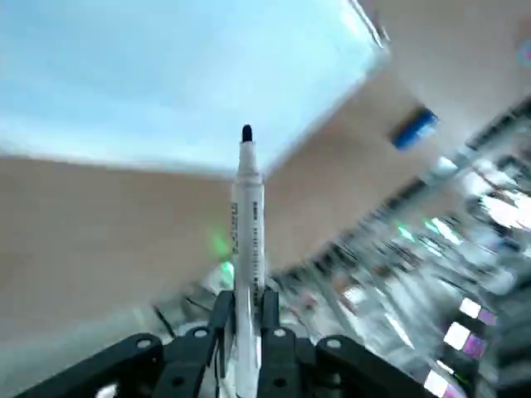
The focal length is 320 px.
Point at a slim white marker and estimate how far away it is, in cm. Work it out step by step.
Location: (247, 186)
Endpoints: (233, 261), (264, 261)
Apparent size = 264 - 233 = 31 px
Real size ≈ 1.4 cm
Distance from the camera = focal length * real size / apparent size = 320 * 1.4 / 31 = 14.5 cm
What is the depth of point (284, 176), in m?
0.667
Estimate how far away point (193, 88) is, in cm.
34.5
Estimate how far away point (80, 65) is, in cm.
25.6
